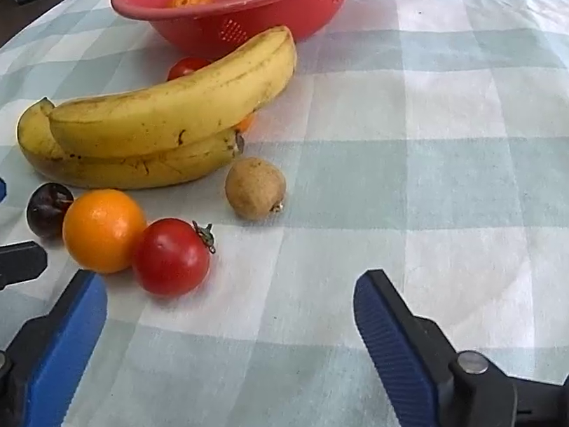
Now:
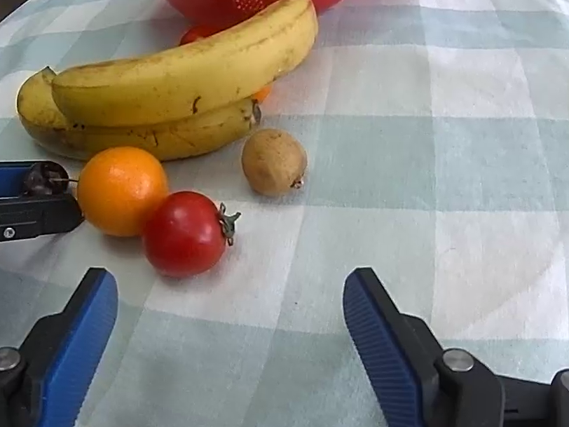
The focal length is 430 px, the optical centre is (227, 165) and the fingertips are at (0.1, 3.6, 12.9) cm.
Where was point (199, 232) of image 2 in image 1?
[185, 255]
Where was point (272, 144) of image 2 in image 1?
[252, 172]
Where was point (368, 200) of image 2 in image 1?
[343, 221]
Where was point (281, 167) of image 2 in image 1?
[261, 193]
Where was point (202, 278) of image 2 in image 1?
[189, 297]
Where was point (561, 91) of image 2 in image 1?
[534, 109]
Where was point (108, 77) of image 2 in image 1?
[100, 113]
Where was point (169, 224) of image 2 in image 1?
[156, 248]
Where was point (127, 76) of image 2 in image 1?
[117, 112]
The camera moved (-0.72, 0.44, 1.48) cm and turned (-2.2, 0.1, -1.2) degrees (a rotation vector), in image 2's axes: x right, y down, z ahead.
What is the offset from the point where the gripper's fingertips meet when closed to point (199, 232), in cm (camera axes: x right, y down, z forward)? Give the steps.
Same point in image 1: (185, 255)
Lens distortion: small
Without the rotation = (185, 255) rotated by (2.2, -0.1, 1.2) degrees = (183, 237)
Disparity in x = 183 - 199 = -16 px
Pixels from centre = 183 - 227 = -44 px
Depth = (focal length * move right - pixels from centre * move ahead) / disparity = (430 * (-0.72) - (-44) * 1.48) / (-16) = (-309.6 - (-65.12)) / (-16) = -244.48 / (-16) = 15.3 cm
Right of the camera = (x - centre x) * depth / focal length = (199 - 227) * 15.3 / 430 = -1.0 cm
Down from the camera = (y - centre y) * depth / focal length = (232 - 165) * 15.3 / 430 = 2.4 cm
Offset = (right, down, depth) - fingertips = (-1.0, 2.4, 15.3) - (0.1, 3.6, 12.9) = (-1.1, -1.2, 2.4) cm
Between the fingers? no
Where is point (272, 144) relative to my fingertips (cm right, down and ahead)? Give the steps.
Same point in image 1: (252, 172)
Lens distortion: small
Without the rotation = (252, 172) rotated by (2.2, -0.1, 1.2) degrees = (251, 156)
Disparity in x = 251 - 272 = -21 px
Pixels from centre = 251 - 227 = 24 px
Depth = (focal length * move right - pixels from centre * move ahead) / disparity = (430 * (-0.72) - 24 * 1.48) / (-21) = (-309.6 - 35.52) / (-21) = -345.12 / (-21) = 16.4 cm
Right of the camera = (x - centre x) * depth / focal length = (272 - 227) * 16.4 / 430 = 1.7 cm
Down from the camera = (y - centre y) * depth / focal length = (144 - 165) * 16.4 / 430 = -0.8 cm
Offset = (right, down, depth) - fingertips = (1.7, -0.8, 16.4) - (0.1, 3.6, 12.9) = (1.6, -4.4, 3.5) cm
Between the fingers? no
